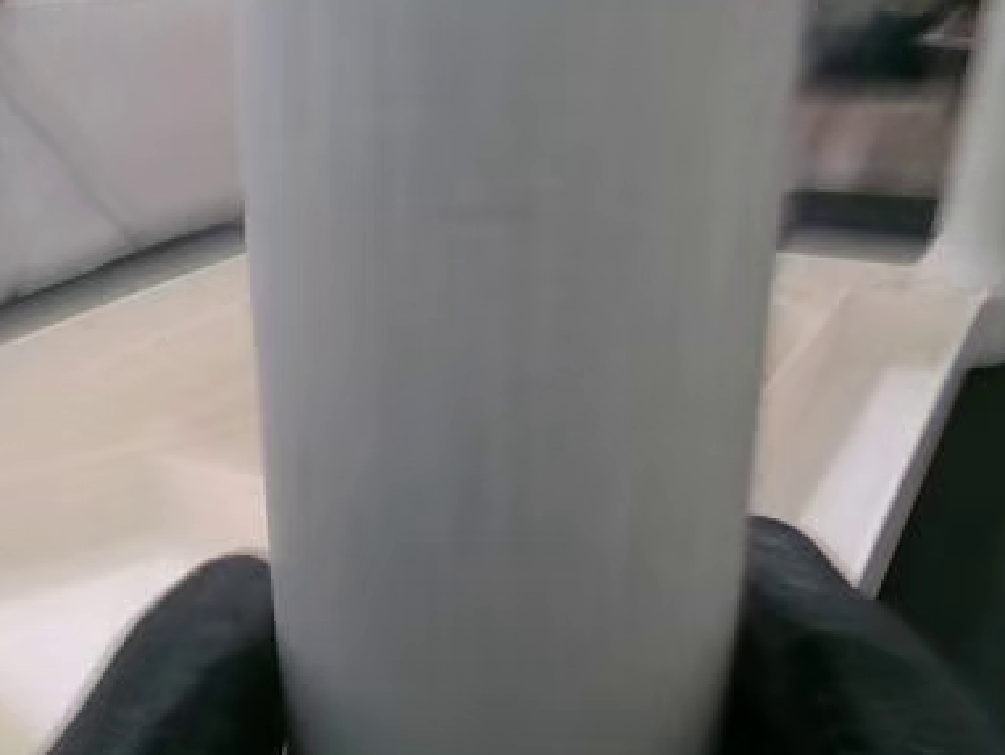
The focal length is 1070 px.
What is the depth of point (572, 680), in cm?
6.9
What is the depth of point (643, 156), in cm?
6.0
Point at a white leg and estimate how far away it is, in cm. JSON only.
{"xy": [522, 46], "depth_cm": 5.8}
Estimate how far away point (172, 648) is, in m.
0.074
